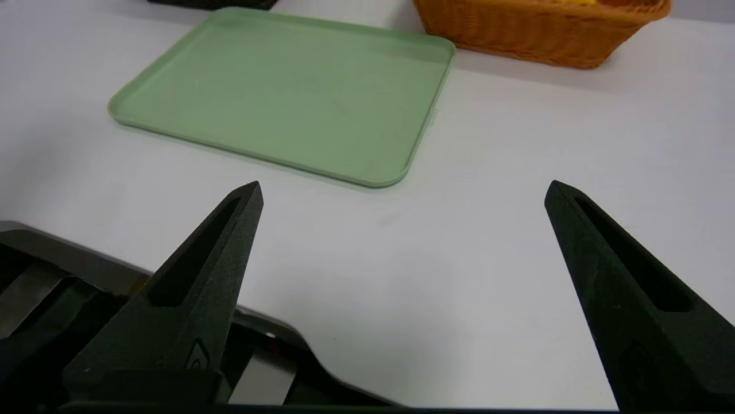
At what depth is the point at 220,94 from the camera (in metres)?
0.457

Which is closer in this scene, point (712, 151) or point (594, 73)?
point (712, 151)

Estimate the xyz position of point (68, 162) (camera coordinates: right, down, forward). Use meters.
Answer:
(-0.331, -0.051, 0.404)

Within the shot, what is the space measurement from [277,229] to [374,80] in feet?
0.762

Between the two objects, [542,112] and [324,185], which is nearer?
[324,185]

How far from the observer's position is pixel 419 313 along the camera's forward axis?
0.291 metres

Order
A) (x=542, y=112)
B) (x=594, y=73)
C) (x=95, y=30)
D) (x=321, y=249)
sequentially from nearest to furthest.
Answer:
(x=321, y=249)
(x=542, y=112)
(x=594, y=73)
(x=95, y=30)

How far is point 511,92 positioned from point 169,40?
19.09 inches

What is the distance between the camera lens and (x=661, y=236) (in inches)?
12.63

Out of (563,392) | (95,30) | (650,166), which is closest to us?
(563,392)

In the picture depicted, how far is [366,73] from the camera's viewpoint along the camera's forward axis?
47.1cm

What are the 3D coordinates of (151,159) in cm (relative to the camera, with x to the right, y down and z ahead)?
(-23.7, -5.4, 40.1)

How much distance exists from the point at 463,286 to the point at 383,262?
68 millimetres

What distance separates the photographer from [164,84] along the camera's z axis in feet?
1.558

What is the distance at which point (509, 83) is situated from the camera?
45.1 centimetres

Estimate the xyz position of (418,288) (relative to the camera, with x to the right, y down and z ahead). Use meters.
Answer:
(0.039, 0.064, 0.303)

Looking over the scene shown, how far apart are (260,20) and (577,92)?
0.450 metres

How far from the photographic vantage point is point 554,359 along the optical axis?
0.266 meters

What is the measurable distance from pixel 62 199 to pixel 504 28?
0.520 metres

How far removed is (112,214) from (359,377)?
285 mm

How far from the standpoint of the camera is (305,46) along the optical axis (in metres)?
0.511

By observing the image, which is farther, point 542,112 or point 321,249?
point 542,112

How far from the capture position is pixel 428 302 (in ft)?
0.970
